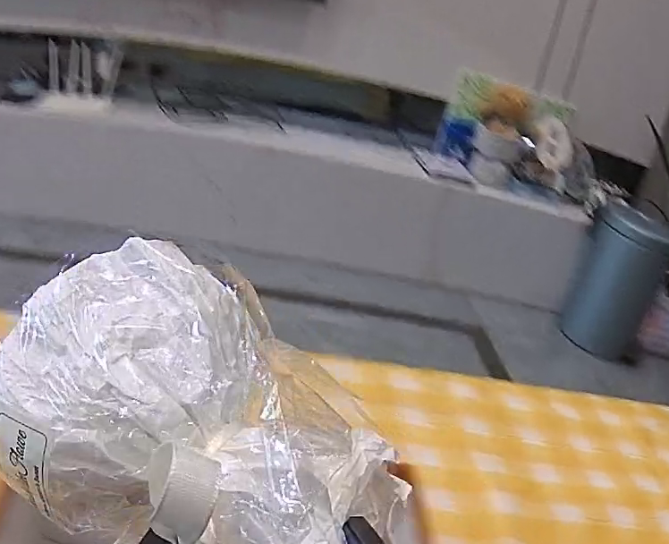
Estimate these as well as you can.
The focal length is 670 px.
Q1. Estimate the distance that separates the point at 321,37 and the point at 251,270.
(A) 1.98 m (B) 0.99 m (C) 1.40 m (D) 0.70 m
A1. D

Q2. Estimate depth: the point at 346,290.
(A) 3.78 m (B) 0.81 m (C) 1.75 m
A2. C

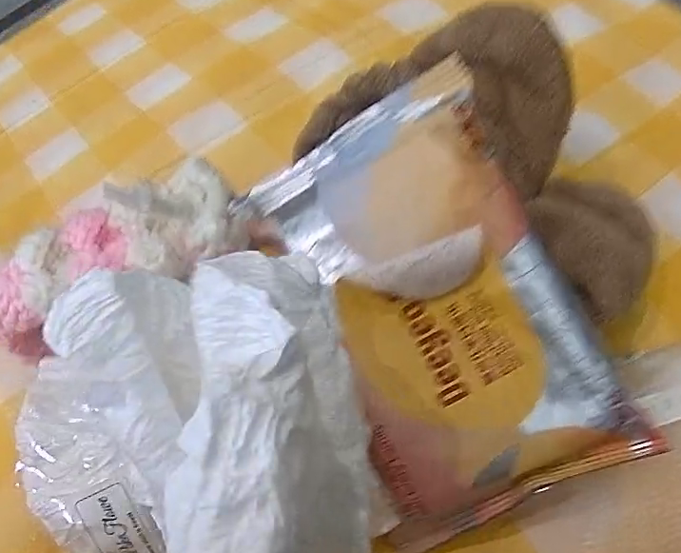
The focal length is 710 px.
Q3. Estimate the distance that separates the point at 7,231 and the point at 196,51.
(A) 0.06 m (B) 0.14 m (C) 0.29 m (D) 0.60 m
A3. B

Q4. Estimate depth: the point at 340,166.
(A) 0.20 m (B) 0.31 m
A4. A

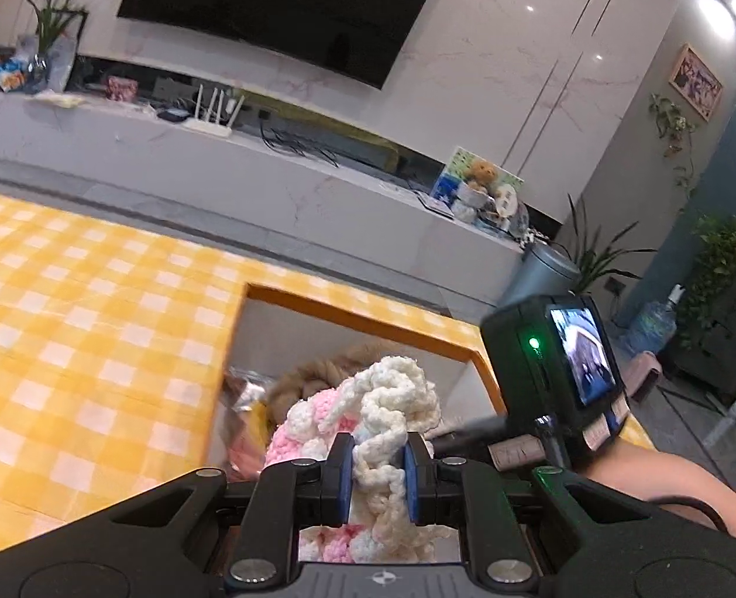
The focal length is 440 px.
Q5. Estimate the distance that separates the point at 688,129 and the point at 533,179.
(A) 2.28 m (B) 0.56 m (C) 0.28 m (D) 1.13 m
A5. D

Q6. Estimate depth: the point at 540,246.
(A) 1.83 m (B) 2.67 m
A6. A

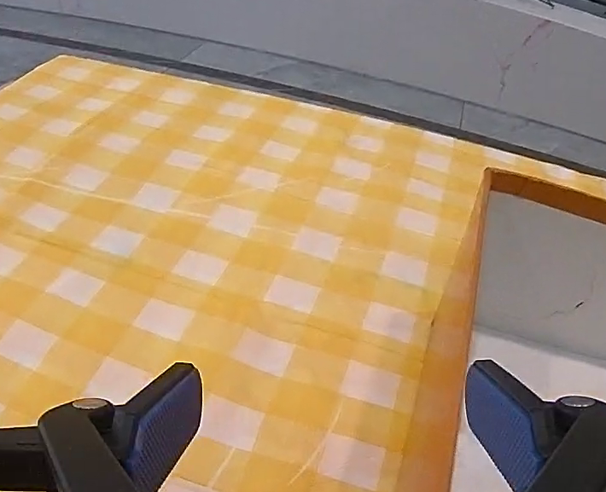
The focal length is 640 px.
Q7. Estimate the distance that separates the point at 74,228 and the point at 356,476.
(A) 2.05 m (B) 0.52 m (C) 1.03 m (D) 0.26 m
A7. D

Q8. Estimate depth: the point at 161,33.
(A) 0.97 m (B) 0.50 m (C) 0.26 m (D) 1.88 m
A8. D

